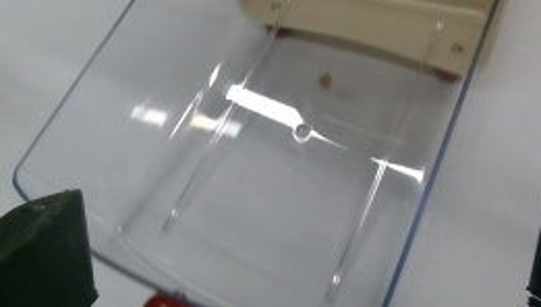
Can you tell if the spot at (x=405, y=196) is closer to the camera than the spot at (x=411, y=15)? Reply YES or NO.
YES
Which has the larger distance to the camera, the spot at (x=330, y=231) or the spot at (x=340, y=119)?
spot at (x=340, y=119)
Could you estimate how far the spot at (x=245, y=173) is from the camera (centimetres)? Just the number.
20.6
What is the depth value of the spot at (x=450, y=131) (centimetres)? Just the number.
20.1
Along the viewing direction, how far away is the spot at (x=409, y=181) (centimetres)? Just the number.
19.0
